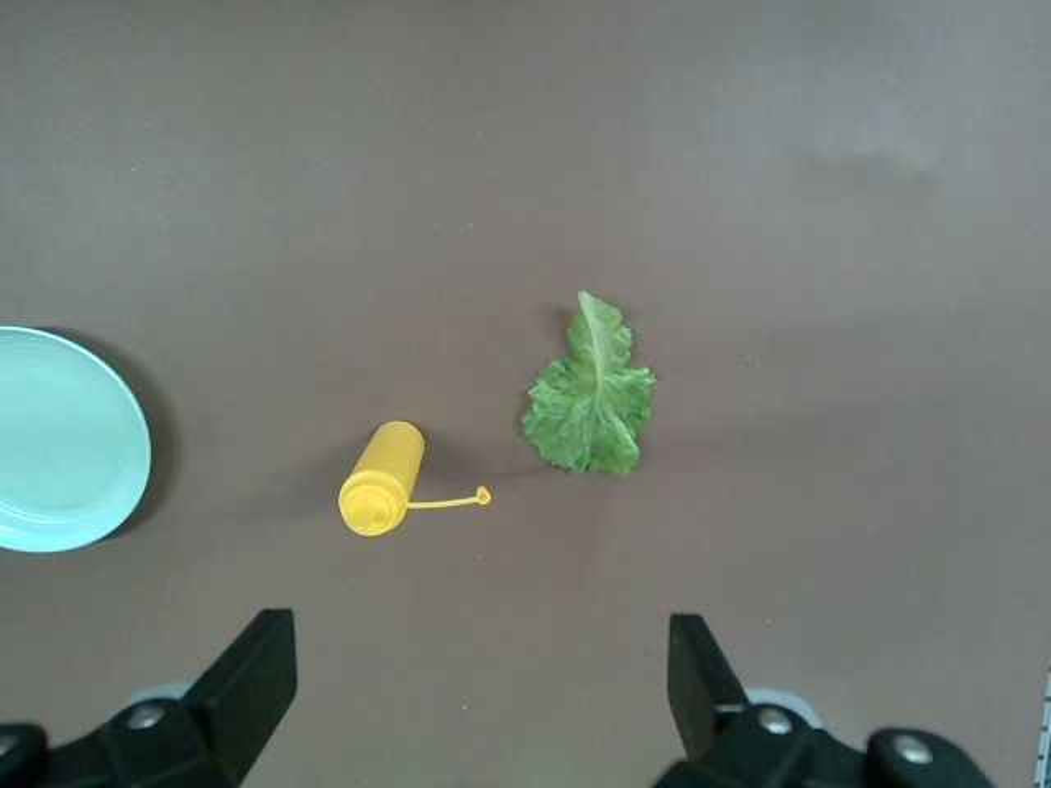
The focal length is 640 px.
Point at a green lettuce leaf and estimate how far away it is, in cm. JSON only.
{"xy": [588, 399], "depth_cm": 56.7}
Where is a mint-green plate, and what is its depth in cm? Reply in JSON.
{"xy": [58, 440], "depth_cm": 54.9}
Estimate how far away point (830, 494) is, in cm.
62.7
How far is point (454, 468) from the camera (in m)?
0.589
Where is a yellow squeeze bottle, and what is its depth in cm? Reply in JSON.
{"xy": [381, 480], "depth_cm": 43.7}
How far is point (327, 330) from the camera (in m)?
0.550
